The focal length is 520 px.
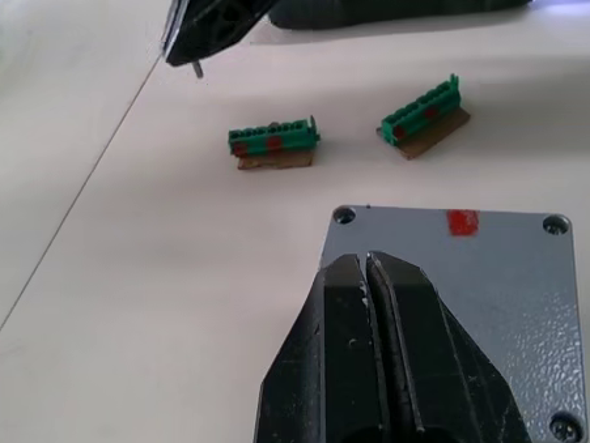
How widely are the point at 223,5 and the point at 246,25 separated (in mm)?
15

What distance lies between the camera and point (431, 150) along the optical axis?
0.264 m

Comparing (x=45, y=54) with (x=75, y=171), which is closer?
(x=75, y=171)

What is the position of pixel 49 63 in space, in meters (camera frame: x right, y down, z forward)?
(-0.193, -0.124, 0.407)

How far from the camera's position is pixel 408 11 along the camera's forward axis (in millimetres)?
317

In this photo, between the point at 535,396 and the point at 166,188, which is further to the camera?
the point at 166,188

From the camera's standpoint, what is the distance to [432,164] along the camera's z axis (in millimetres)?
259

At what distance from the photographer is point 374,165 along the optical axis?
0.876ft

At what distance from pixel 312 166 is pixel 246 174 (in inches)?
1.44

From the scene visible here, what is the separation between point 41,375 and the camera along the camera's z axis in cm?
23.3

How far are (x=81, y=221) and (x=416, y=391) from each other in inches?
10.50

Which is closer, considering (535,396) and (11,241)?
(535,396)

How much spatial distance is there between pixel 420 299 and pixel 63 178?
0.963 feet

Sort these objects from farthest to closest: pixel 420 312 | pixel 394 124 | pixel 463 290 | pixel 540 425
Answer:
pixel 394 124 → pixel 463 290 → pixel 540 425 → pixel 420 312

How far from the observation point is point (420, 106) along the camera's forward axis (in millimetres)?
262

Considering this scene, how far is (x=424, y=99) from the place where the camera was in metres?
0.266

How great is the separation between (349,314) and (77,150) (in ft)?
0.993

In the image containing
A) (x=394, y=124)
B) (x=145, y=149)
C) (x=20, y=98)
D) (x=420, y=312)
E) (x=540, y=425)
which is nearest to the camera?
(x=420, y=312)

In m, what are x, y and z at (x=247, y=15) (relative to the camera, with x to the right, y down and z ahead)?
(-0.020, -0.087, 0.216)

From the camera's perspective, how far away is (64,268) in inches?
10.65

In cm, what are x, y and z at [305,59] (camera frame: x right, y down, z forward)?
(0.7, -10.5, 33.5)

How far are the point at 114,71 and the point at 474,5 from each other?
0.253 meters

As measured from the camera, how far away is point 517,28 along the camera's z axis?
1.006 feet
